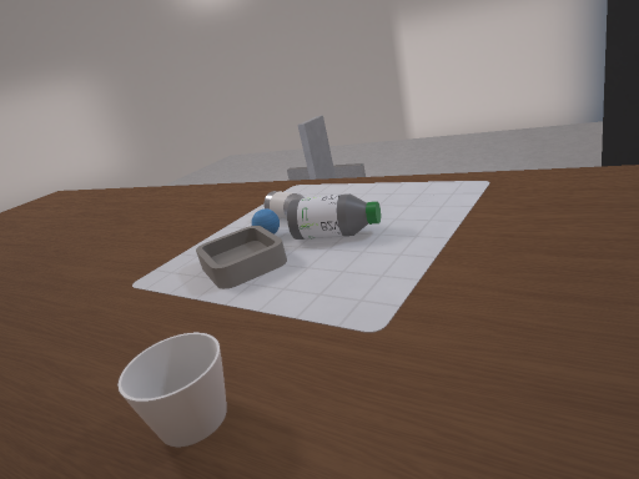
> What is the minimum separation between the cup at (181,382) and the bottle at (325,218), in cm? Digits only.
27.0
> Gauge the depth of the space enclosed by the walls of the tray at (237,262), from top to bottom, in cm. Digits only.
2.0
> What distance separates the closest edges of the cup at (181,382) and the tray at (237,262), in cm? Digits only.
17.5
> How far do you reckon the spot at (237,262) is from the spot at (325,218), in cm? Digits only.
13.0
